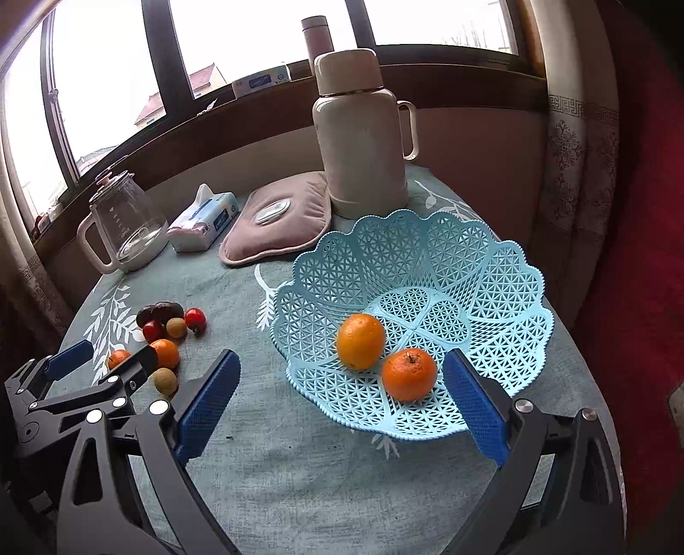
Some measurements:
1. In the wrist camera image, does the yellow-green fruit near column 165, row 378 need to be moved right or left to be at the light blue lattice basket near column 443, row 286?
right
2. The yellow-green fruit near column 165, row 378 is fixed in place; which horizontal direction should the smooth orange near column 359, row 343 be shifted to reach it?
left
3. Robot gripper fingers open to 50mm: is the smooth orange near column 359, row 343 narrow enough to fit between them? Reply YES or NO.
YES
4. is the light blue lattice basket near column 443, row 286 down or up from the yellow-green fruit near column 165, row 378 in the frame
up
